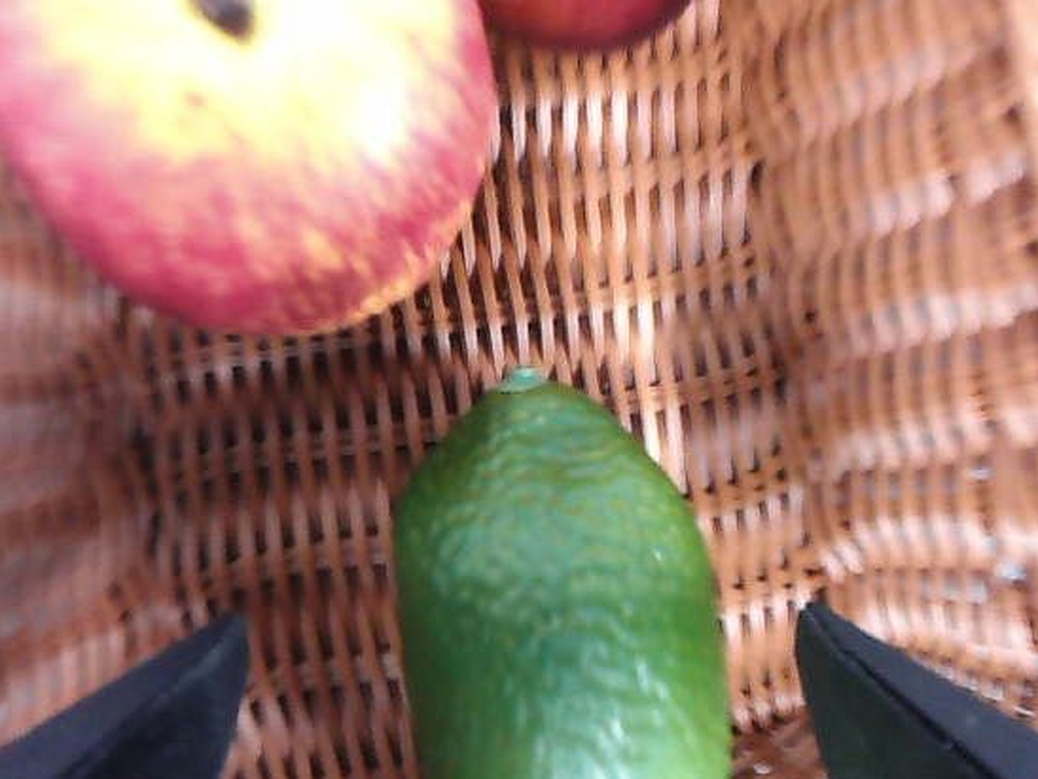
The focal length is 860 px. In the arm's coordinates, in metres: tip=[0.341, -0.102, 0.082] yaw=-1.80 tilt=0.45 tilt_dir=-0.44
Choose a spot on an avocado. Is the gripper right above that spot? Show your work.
Avocado: pixel (559, 632)
Going straight down, the gripper lands at: (532, 632)
Offset right in the picture ≈ 0.004 m
Offset up in the picture ≈ 0.001 m
Picture right, in the arm's axes = (cos(yaw), sin(yaw)) = (cos(-1.80), sin(-1.80)) = (-0.227, -0.974)
Picture up, in the arm's axes = (-sin(yaw), cos(yaw)) = (0.974, -0.227)
Move = offset right · picture right + offset up · picture up = 0.004 · (-0.227, -0.974) + 0.001 · (0.974, -0.227) = (0.000, -0.004) m
Target = tip + move = (0.341, -0.102) + (0.000, -0.004) = (0.341, -0.106) m
Length of the move = √(0.000² + (-0.004)²) = 0.004 m
Lined up (within 0.02 m)? 0.004 < 0.02, so yes
